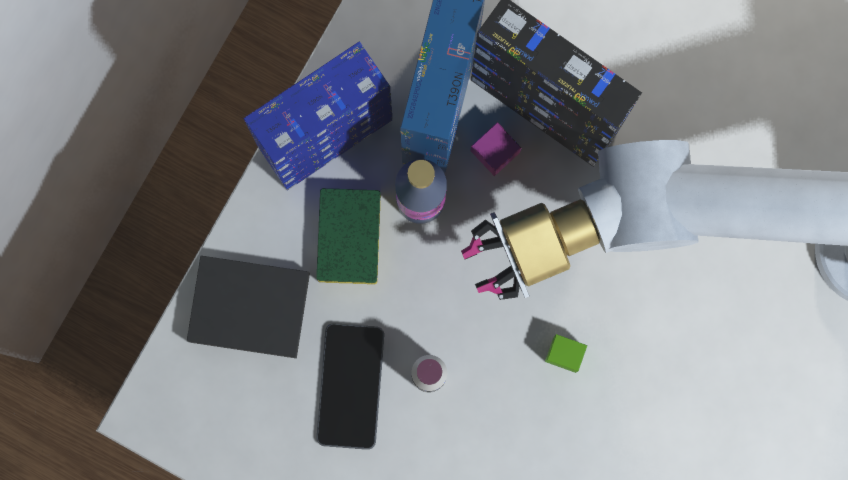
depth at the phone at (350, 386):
8ft
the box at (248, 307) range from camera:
8ft
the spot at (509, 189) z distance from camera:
8ft
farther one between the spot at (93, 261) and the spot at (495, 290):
the spot at (93, 261)
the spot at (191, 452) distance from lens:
8ft
